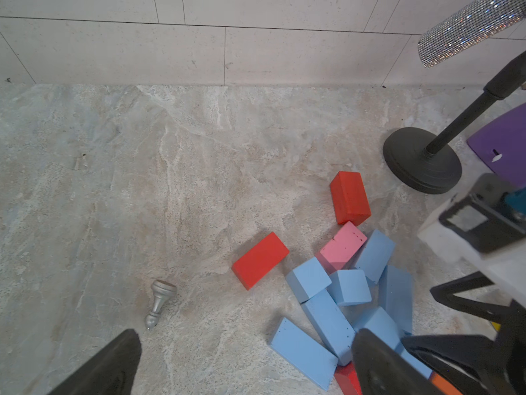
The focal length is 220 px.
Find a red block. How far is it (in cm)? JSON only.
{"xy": [268, 253], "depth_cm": 23.9}
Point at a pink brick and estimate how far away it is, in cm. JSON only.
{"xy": [339, 250], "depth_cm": 25.0}
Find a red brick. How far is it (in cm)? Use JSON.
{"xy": [346, 375], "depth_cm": 19.0}
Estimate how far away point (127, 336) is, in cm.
8.8
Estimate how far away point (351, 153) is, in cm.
33.6
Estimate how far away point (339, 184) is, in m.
0.28
